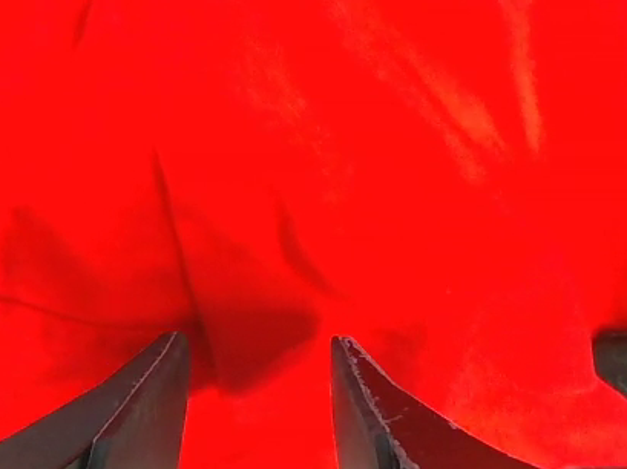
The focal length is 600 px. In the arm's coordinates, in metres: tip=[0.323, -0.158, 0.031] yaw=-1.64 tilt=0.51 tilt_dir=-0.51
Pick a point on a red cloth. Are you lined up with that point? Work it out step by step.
Red cloth: pixel (445, 120)
Where the gripper would land: (248, 323)
Error right in the picture ≈ 0.049 m
Error up in the picture ≈ 0.053 m
Picture right, in the arm's axes = (cos(yaw), sin(yaw)) = (cos(-1.64), sin(-1.64)) = (-0.069, -0.998)
Picture up, in the arm's axes = (-sin(yaw), cos(yaw)) = (0.998, -0.069)
Move = error right × picture right + error up × picture up = 0.049 × (-0.069, -0.998) + 0.053 × (0.998, -0.069) = (0.050, -0.053) m
New position = tip + move = (0.323, -0.158) + (0.050, -0.053) = (0.373, -0.211) m
Length of the move = √(0.050² + (-0.053)²) = 0.073 m
Lined up (within 0.02 m)? 0.073 ≥ 0.02, so no
